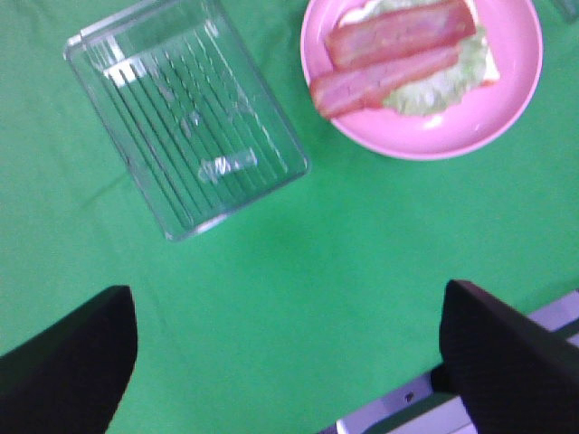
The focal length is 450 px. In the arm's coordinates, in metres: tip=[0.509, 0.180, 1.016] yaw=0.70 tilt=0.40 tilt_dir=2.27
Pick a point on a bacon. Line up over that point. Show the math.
Bacon: at (401, 33)
Where the gripper would land: (280, 243)
Gap right in the picture ~ 0.102 m
Gap up in the picture ~ 0.185 m
Picture right, in the arm's axes = (cos(yaw), sin(yaw)) = (cos(0.70), sin(0.70)) = (0.765, 0.644)
Picture up, in the arm's axes = (-sin(yaw), cos(yaw)) = (-0.644, 0.765)
Move = gap right * picture right + gap up * picture up = 0.102 * (0.765, 0.644) + 0.185 * (-0.644, 0.765) = (-0.041, 0.207) m
New position = tip + move = (0.509, 0.180) + (-0.041, 0.207) = (0.468, 0.387) m
Length of the move = sqrt((-0.041)**2 + 0.207**2) = 0.211 m
Already lined up (within 0.02 m)? 0.211 >= 0.02, so no
